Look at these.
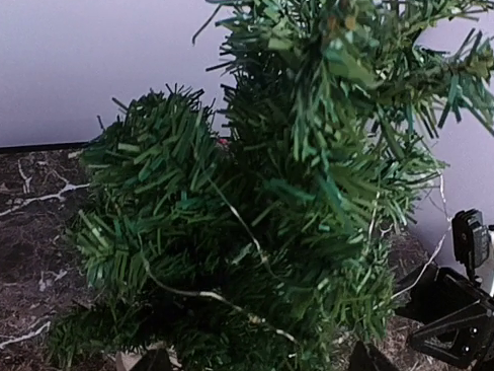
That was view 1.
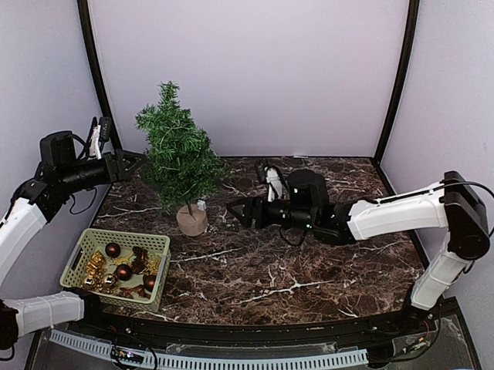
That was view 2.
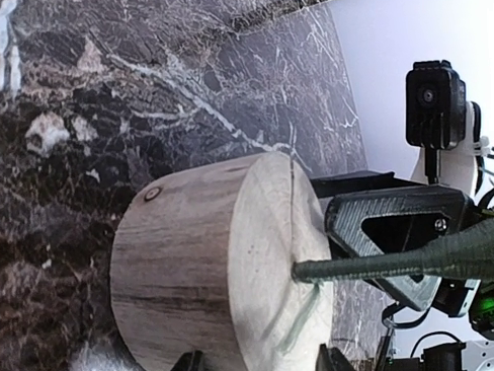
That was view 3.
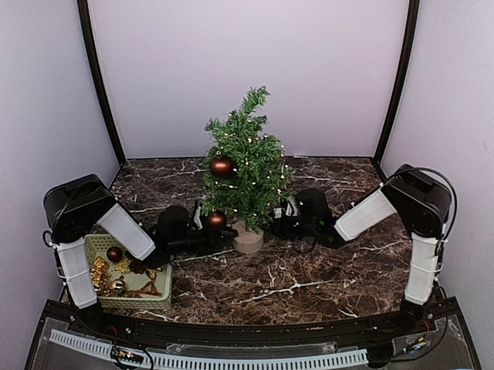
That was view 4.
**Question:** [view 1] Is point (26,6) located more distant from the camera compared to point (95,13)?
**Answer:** no

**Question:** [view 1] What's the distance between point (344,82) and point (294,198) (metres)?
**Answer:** Best guess: 0.041 m.

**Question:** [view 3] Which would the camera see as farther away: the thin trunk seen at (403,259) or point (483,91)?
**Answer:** Point (483,91) is farther.

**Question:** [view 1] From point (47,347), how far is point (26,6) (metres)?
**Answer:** It's about 0.422 m.

